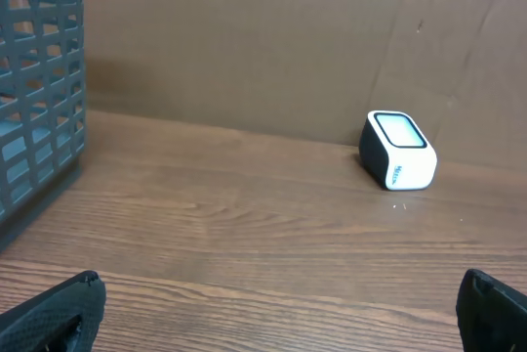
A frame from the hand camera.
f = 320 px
### I need the 3D location of the scanner in the camera's coordinate frame (x forward, y left, z up). What is it in m?
(0.476, -0.191, 0.020)

